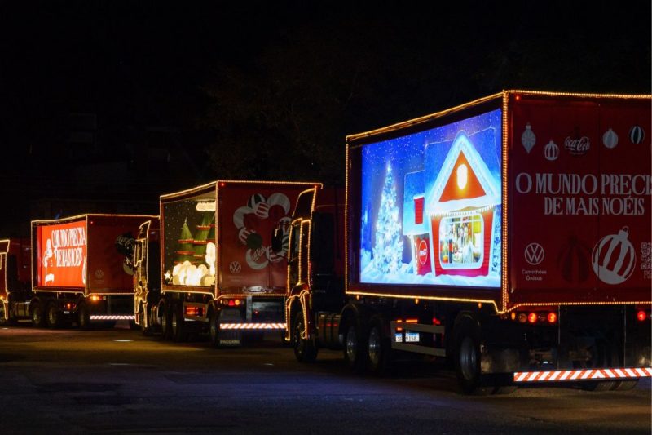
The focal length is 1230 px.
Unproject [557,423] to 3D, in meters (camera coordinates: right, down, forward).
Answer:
(2.62, 2.32, 13.88)

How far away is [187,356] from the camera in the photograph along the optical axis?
81.8ft

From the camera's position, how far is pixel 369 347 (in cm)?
2042

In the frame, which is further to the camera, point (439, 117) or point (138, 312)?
point (138, 312)

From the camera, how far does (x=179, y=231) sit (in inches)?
1206

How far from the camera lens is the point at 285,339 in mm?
24234

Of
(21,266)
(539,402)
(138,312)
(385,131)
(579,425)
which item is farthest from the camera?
(21,266)

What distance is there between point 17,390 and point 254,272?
34.6 ft

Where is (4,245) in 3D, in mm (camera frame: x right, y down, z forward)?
(-12574, 1084, 48062)

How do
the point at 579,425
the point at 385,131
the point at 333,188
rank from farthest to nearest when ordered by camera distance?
the point at 333,188, the point at 385,131, the point at 579,425

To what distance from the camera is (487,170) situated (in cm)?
1597

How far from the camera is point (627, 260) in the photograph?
1608 centimetres

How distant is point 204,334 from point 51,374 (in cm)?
1127

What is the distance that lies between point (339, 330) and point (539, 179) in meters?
6.74

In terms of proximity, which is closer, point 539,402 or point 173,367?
point 539,402

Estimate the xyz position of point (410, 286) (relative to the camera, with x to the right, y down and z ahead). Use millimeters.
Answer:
(1273, 1033, 18547)

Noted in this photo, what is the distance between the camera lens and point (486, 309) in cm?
1628

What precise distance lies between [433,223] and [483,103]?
2.37 meters

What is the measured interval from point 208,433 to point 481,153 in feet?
18.3

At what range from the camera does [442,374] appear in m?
21.0

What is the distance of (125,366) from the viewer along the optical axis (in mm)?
21781

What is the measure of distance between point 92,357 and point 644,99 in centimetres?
1269

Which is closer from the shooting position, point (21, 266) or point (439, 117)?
point (439, 117)
